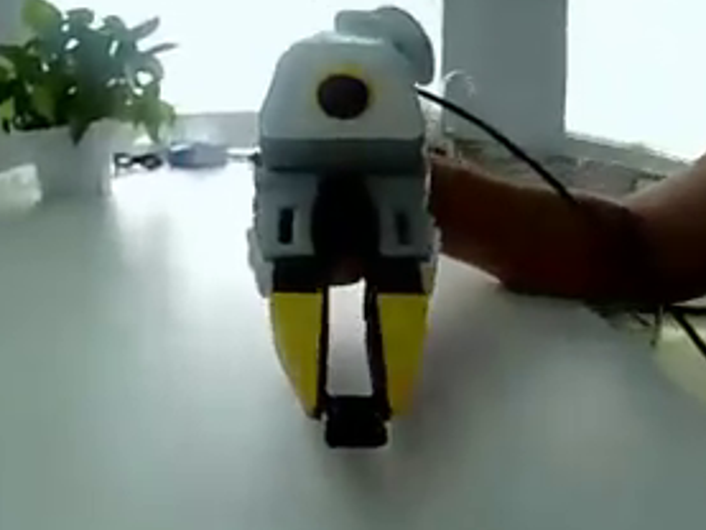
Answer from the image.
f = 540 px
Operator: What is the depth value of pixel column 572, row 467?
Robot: Pixel column 572, row 467 sits about 8.3 in away.
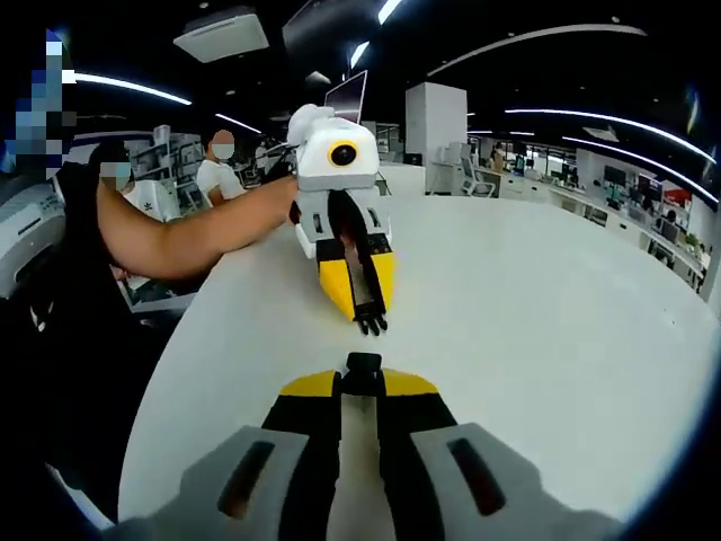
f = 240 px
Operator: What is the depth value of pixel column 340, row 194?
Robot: Pixel column 340, row 194 sits about 9.1 in away.
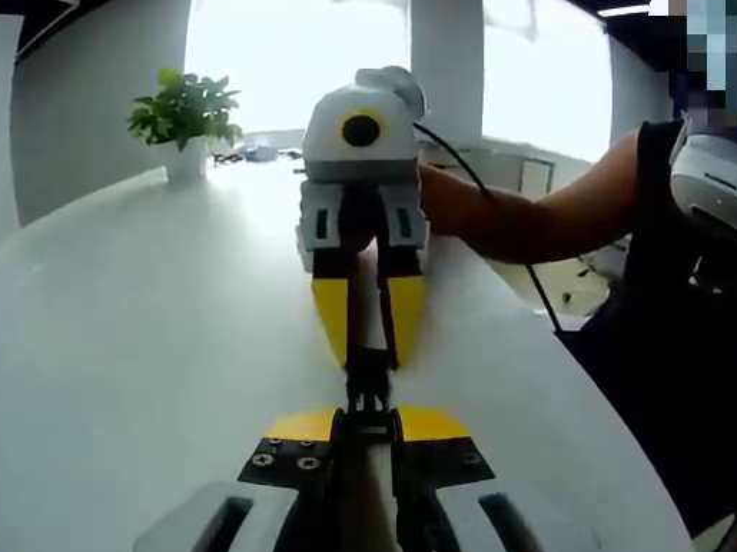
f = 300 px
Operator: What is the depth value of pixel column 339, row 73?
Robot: Pixel column 339, row 73 sits about 75.4 in away.
